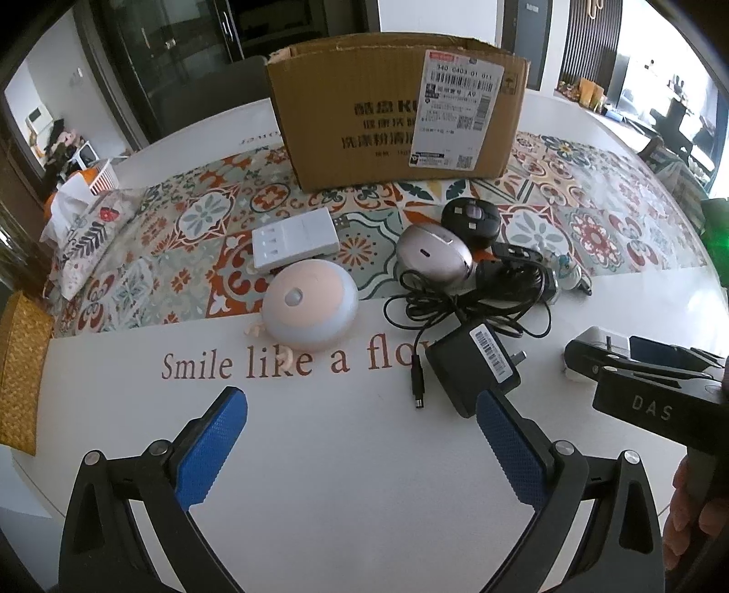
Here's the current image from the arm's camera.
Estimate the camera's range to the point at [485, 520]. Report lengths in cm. About 13.4cm
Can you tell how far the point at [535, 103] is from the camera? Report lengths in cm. About 41.8cm
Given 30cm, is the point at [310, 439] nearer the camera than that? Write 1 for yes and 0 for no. 1
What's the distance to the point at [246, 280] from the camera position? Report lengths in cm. About 23.9cm
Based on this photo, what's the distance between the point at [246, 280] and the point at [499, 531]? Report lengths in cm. About 28.7cm
